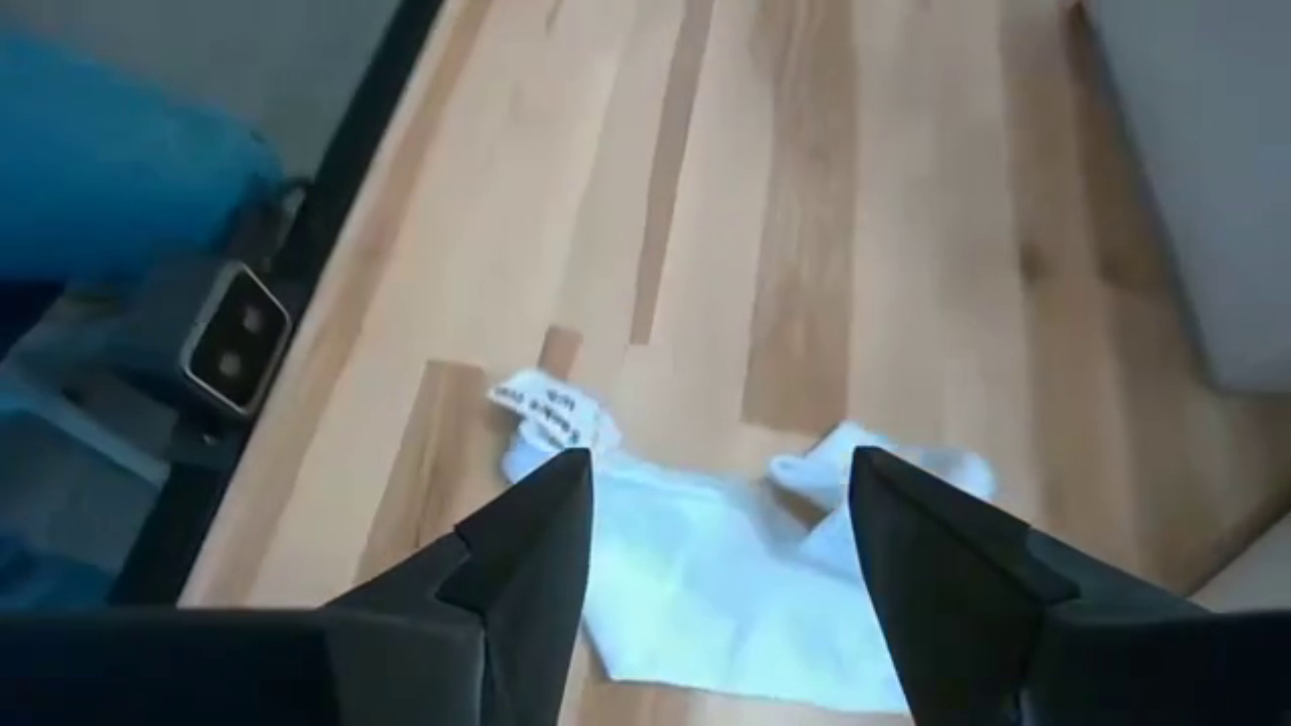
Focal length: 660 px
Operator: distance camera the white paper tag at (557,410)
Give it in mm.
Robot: 246
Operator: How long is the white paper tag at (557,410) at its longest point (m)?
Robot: 0.051
